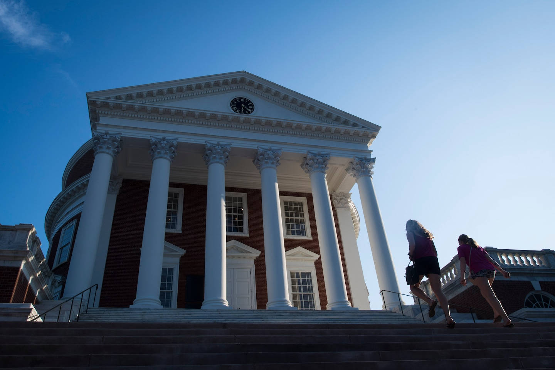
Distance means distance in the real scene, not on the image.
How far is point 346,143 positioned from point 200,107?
819cm

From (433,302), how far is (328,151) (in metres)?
14.9

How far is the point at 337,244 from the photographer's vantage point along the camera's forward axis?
63.0ft

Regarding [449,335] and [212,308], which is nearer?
[449,335]

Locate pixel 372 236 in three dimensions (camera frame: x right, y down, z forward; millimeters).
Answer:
(4620, 2473, 20266)

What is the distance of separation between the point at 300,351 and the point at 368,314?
369 inches

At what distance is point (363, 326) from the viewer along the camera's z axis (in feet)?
36.6

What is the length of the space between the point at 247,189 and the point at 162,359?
64.3 feet

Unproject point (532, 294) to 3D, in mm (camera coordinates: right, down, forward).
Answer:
(10473, 4504, 17188)

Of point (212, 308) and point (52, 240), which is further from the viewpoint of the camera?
point (52, 240)

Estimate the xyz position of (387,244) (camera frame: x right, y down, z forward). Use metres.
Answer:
(5.22, 2.81, 19.86)

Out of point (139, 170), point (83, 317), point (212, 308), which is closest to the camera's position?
point (83, 317)

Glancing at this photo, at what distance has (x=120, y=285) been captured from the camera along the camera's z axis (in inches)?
832

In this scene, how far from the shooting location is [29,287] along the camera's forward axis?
1312cm

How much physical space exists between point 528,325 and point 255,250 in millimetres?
15156

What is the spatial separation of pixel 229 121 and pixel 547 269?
16073mm

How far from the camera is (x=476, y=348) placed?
806 cm

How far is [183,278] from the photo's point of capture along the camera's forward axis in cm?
2214

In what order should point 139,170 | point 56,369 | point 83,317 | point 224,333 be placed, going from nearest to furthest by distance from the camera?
point 56,369, point 224,333, point 83,317, point 139,170

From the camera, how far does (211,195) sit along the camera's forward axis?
19266mm

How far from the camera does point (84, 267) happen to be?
1619 cm

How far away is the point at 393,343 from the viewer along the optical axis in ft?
26.7

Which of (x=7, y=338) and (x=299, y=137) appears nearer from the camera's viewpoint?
(x=7, y=338)
